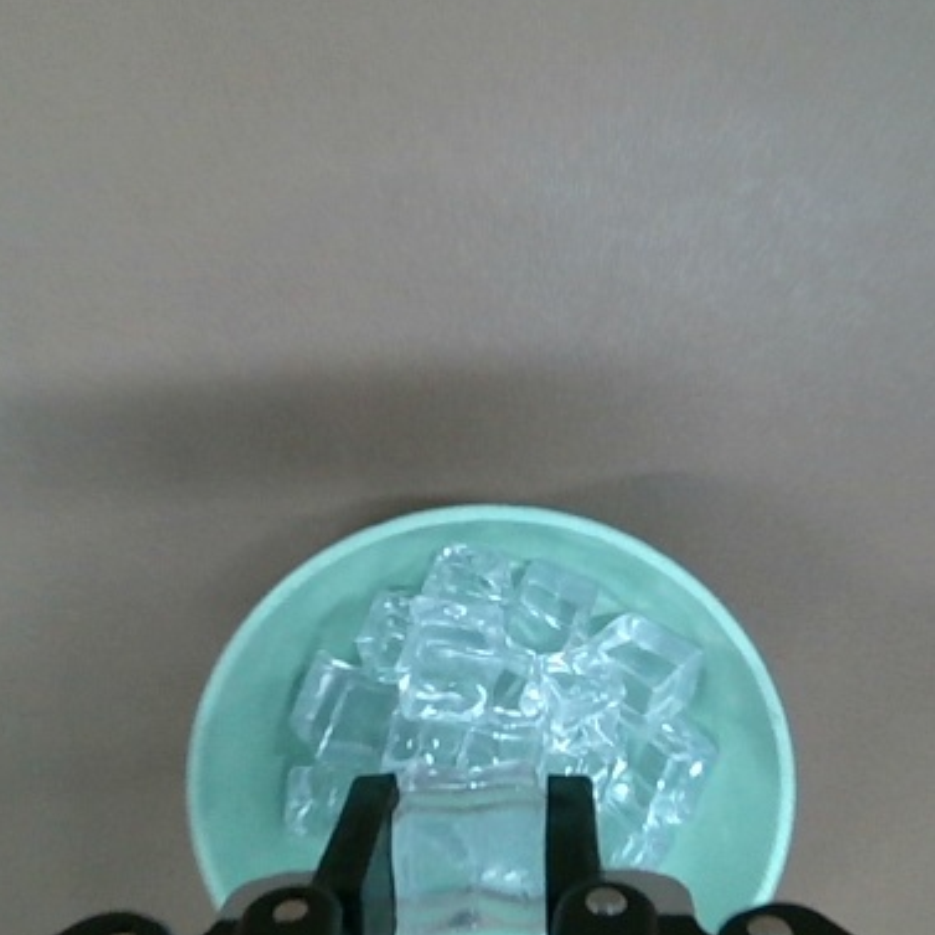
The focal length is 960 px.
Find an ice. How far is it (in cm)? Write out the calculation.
Pixel: (546, 613)
Edges: (534, 652), (566, 571)
Size in pixels = √((566 − 534)² + (652 − 571)²) = 87 px
True size ≈ 2.2 cm
Depth = focal length × true size ÷ size in pixels = 960 × 2.2 ÷ 87 = 24.3 cm
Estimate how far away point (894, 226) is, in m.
0.24
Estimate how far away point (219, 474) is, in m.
0.25
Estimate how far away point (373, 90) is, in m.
0.24
